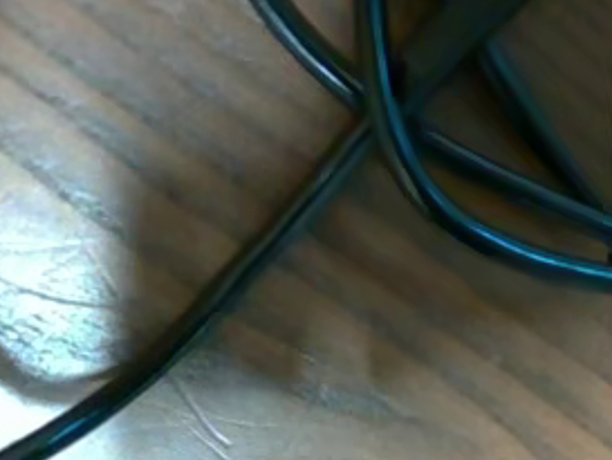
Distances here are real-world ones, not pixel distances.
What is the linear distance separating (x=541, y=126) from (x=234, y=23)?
4.9 centimetres

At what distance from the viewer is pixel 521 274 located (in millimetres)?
119

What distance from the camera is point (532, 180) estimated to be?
0.372 ft

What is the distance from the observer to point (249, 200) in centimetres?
11.2

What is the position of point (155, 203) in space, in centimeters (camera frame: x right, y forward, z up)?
(-2.3, 11.1, 0.4)

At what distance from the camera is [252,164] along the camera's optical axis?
0.366 ft

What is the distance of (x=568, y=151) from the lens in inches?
4.52

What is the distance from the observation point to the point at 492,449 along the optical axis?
0.405 ft

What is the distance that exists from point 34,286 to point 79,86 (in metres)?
0.031

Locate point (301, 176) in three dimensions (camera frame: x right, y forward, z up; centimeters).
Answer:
(-0.1, 11.2, 0.8)

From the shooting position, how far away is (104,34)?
0.351 feet

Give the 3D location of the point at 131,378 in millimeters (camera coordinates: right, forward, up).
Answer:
(-27, 113, -23)

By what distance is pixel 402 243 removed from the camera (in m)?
0.116

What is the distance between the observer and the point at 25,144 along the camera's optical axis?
0.108 meters

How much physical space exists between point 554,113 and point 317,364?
55 mm

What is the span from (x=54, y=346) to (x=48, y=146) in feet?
0.100

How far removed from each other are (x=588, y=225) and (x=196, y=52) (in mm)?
66

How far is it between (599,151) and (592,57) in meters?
0.015
